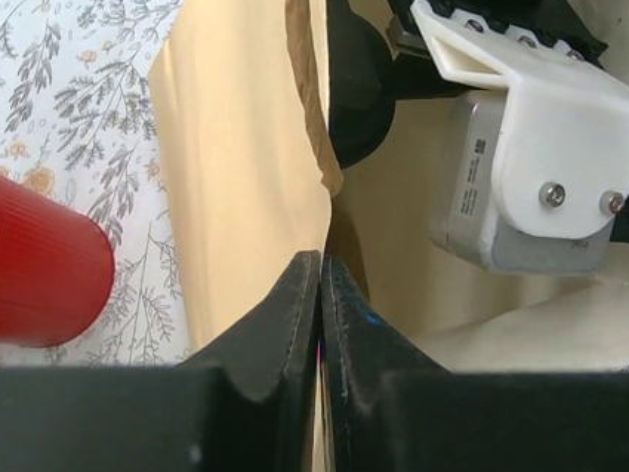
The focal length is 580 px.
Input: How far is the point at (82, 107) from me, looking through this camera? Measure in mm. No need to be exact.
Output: 486mm.
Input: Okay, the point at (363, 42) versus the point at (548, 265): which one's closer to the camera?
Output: The point at (548, 265).
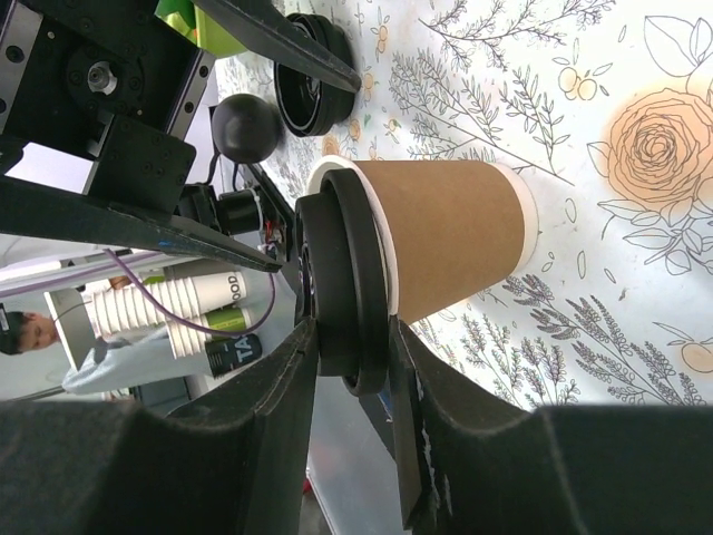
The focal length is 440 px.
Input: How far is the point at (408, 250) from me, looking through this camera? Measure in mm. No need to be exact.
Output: 155mm.
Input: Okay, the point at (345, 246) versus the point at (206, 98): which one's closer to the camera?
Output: The point at (345, 246).
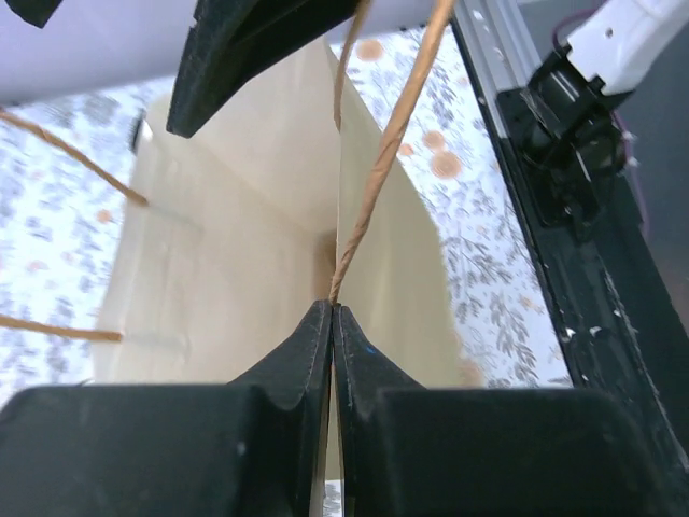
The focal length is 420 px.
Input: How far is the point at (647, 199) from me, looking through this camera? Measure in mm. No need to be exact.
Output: 498mm.
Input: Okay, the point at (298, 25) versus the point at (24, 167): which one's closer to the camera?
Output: The point at (298, 25).
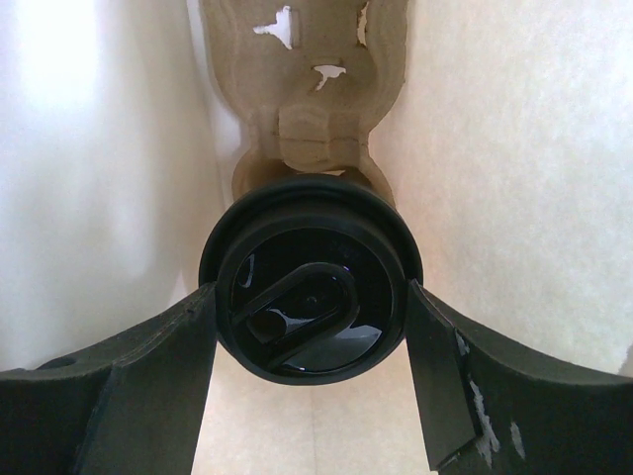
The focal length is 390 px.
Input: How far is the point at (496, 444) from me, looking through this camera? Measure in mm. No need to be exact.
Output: 73mm.
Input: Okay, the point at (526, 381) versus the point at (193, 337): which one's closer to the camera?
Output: The point at (526, 381).
